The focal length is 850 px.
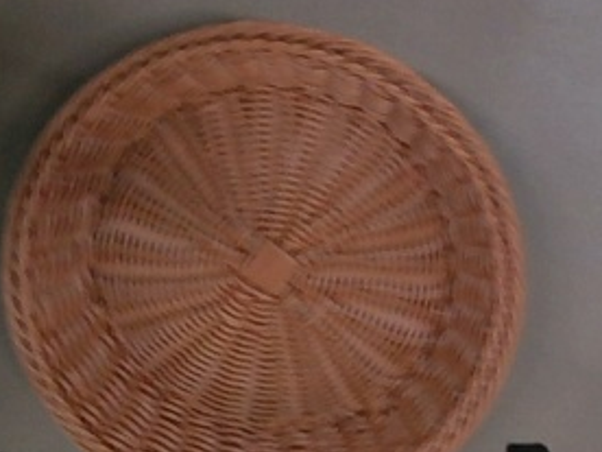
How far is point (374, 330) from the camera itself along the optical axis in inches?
20.86

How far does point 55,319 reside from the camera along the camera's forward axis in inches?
20.41

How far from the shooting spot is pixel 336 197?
510 mm

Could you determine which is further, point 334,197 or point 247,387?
point 247,387

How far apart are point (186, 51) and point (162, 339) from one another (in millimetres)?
187

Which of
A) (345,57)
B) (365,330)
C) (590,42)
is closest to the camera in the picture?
(345,57)

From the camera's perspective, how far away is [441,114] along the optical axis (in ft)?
1.482

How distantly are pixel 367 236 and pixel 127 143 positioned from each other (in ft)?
0.503

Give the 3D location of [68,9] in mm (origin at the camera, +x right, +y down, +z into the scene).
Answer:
(-138, -130, 512)

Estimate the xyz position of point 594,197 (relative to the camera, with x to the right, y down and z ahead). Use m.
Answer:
(0.182, -0.017, 0.510)

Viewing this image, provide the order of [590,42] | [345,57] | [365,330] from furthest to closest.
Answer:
1. [365,330]
2. [590,42]
3. [345,57]

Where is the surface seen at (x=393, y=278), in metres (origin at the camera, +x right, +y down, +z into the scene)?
(0.058, 0.032, 0.519)

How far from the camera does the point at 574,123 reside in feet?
1.642

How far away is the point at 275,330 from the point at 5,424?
7.55 inches

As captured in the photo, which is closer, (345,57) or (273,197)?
(345,57)

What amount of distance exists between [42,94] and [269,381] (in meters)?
0.225

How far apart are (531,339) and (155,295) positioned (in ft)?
0.779

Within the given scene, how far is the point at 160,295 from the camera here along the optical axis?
0.537 metres

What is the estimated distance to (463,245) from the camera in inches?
19.57

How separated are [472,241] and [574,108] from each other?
0.105 m

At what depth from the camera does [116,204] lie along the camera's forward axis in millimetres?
525

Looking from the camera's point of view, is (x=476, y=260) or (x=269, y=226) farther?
(x=269, y=226)

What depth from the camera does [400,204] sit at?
1.663ft
